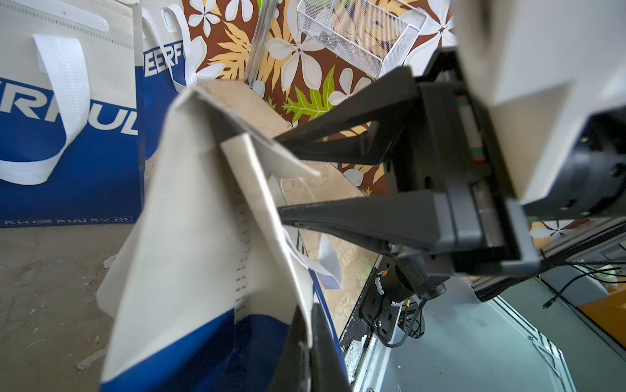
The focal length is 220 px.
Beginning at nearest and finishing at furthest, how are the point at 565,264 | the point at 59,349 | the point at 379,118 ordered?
the point at 379,118 < the point at 59,349 < the point at 565,264

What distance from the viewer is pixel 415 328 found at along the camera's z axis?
45.9cm

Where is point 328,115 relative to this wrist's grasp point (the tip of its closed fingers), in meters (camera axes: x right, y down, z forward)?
(0.009, -0.088, 0.019)

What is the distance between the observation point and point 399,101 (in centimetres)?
10.3

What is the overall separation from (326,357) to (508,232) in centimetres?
7.9

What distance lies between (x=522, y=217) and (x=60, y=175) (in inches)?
15.32

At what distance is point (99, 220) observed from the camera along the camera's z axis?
30.4cm

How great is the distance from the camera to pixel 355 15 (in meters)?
0.604

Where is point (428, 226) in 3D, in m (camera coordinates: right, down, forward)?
(0.045, 0.012, 0.084)

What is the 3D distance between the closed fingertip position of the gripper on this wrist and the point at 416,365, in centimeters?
45.0

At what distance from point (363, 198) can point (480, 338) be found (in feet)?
2.203

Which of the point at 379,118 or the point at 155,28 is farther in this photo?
the point at 155,28

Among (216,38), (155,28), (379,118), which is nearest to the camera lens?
(379,118)

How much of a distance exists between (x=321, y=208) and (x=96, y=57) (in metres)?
0.243

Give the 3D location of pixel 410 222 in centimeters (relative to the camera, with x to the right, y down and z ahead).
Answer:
(4.0, 1.1, 8.7)

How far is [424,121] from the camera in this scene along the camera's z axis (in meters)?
0.100

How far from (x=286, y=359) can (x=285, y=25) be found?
34.65 inches

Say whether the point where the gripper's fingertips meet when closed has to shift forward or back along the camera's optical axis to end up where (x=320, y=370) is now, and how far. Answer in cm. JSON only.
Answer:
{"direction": "back", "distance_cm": 3.4}

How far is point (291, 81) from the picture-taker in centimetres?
79.1

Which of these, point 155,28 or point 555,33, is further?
point 155,28

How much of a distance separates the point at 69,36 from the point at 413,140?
0.275 m

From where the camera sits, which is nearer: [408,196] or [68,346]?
[408,196]

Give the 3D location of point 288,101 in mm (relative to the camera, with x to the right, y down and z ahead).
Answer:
(-84, -321, 827)

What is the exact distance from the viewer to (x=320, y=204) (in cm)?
10.3

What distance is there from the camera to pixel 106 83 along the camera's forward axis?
20.5 cm

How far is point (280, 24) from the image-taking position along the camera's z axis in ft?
2.436

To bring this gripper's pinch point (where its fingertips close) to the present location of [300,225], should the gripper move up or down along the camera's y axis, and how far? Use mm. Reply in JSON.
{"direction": "up", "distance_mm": 34}
